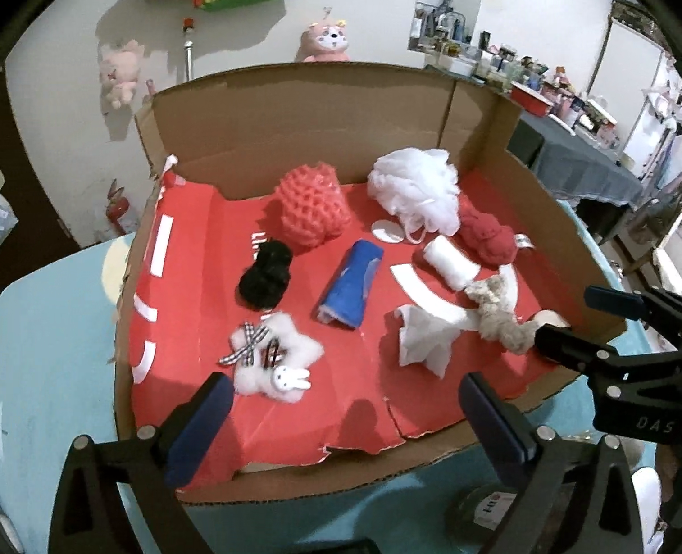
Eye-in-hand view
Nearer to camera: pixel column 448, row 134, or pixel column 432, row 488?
Pixel column 432, row 488
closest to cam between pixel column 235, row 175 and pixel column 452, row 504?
Pixel column 452, row 504
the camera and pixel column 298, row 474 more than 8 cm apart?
Yep
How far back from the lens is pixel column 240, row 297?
20.3 cm
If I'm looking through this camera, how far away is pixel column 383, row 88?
20.9 cm
